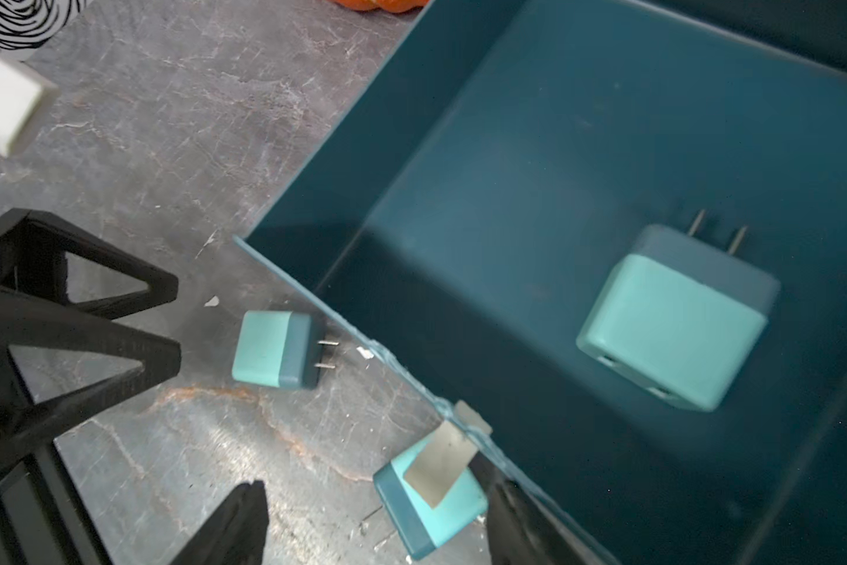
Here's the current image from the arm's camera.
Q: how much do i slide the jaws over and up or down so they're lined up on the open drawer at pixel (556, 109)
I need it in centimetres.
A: right 8.0, then up 7.2
